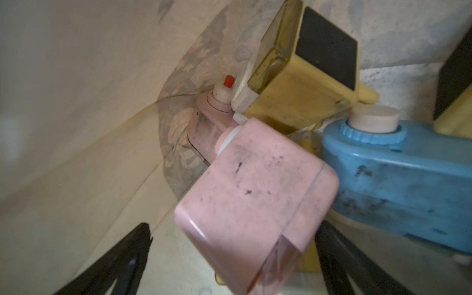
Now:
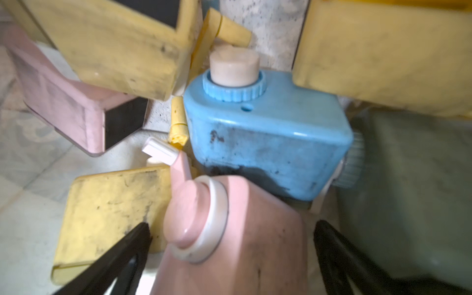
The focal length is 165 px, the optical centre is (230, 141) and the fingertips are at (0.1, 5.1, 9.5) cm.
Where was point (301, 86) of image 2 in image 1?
[445, 134]
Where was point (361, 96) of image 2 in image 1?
out of view
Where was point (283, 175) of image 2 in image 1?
[439, 216]
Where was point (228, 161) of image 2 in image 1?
[370, 194]
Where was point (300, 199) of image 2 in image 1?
[458, 250]
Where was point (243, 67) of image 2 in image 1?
[391, 119]
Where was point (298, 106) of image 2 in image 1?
[450, 150]
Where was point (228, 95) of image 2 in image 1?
[375, 139]
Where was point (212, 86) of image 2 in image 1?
[358, 132]
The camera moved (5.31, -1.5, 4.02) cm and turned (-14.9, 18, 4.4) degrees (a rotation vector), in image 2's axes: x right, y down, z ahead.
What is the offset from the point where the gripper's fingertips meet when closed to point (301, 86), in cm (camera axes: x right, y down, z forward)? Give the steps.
In image 1: (445, 134)
Lens distortion: small
With the camera's turn undone = (445, 134) rotated by (14.9, -18, -4.4) degrees = (347, 86)
Parallax in x = 347 - 301 = 46 px
Pixels from centre = 347 - 230 = 117 px
Depth = (focal length * move right - pixels from centre * move ahead) / parallax = (165 * 5.31 - 117 * 4.02) / 46 = (876.15 - 470.34) / 46 = 405.81 / 46 = 8.8 cm
Right of the camera: about 3.8 cm
Down from the camera: about -2.7 cm
From the fingertips = (right, down, depth) - fingertips = (3.8, -2.7, 8.8) - (0.1, 5.1, 9.5) = (3.7, -7.8, -0.7) cm
Would the fingertips close on that exact spot? no
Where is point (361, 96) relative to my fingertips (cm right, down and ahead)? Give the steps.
In image 1: out of view, so can't triangulate
Depth: about 7.6 cm
Right of the camera: about 6.1 cm
Down from the camera: about -1.9 cm
From the fingertips = (right, down, depth) - fingertips = (6.1, -1.9, 7.6) - (0.1, 5.1, 9.5) = (6.0, -7.0, -1.9) cm
Would the fingertips close on that exact spot? no
